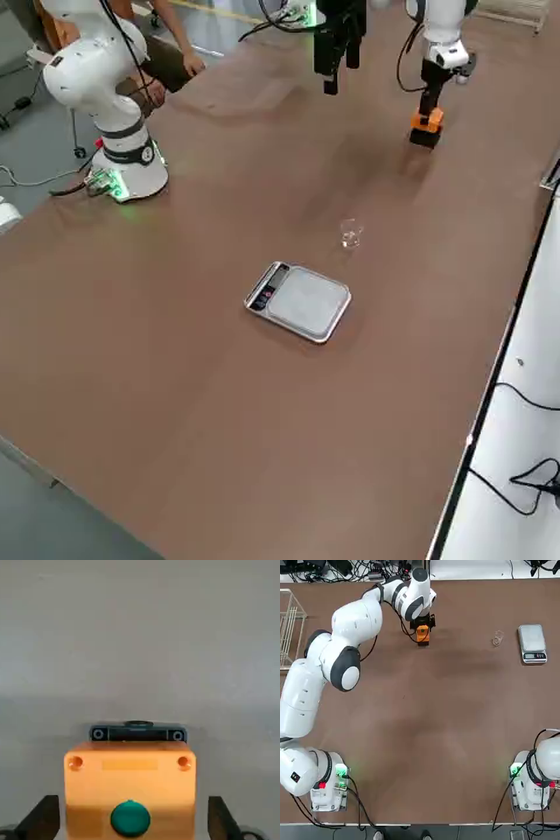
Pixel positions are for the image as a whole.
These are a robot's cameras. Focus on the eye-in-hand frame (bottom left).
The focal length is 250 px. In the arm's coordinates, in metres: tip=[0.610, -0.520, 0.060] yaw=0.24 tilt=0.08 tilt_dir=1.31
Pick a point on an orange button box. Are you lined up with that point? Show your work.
Orange button box: pixel (129, 773)
Spot straight below the gripper: (135, 799)
Error right in the image ≈ -0.003 m
Error up in the image ≈ 0.023 m
Image right, in the arm's axes = (cos(yaw), sin(yaw)) = (cos(0.24), sin(0.24)) = (0.971, 0.238)
Image up, in the arm's axes = (-sin(yaw), cos(yaw)) = (-0.238, 0.971)
Move = error right * image right + error up * image up = -0.003 * (0.971, 0.238) + 0.023 * (-0.238, 0.971) = (-0.008, 0.022) m
New position = tip + move = (0.610, -0.520) + (-0.008, 0.022) = (0.602, -0.498) m
Length of the move = sqrt((-0.008)^2 + 0.022^2) = 0.023 m
Lined up (within 0.02 m)? 0.023 >= 0.02, so no
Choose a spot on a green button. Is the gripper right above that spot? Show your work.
Green button: pixel (131, 818)
Spot straight below the gripper: (135, 799)
Error right in the image ≈ -0.002 m
Error up in the image ≈ 0.000 m
Image right, in the arm's axes = (cos(yaw), sin(yaw)) = (cos(0.24), sin(0.24)) = (0.971, 0.238)
Image up, in the arm's axes = (-sin(yaw), cos(yaw)) = (-0.238, 0.971)
Move = error right * image right + error up * image up = -0.002 * (0.971, 0.238) + 0.000 * (-0.238, 0.971) = (-0.002, 0.000) m
New position = tip + move = (0.610, -0.520) + (-0.002, 0.000) = (0.608, -0.520) m
Length of the move = sqrt((-0.002)^2 + 0.000^2) = 0.002 m
Lined up (within 0.02 m)? 0.002 < 0.02, so yes
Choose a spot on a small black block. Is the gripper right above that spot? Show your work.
Small black block: pixel (137, 734)
Spot straight below the gripper: (135, 799)
Error right in the image ≈ 0.001 m
Error up in the image ≈ 0.037 m
Image right, in the arm's axes = (cos(yaw), sin(yaw)) = (cos(0.24), sin(0.24)) = (0.971, 0.238)
Image up, in the arm's axes = (-sin(yaw), cos(yaw)) = (-0.238, 0.971)
Move = error right * image right + error up * image up = 0.001 * (0.971, 0.238) + 0.037 * (-0.238, 0.971) = (-0.008, 0.036) m
New position = tip + move = (0.610, -0.520) + (-0.008, 0.036) = (0.602, -0.484) m
Length of the move = sqrt((-0.008)^2 + 0.036^2) = 0.037 m
Lined up (within 0.02 m)? 0.037 >= 0.02, so no
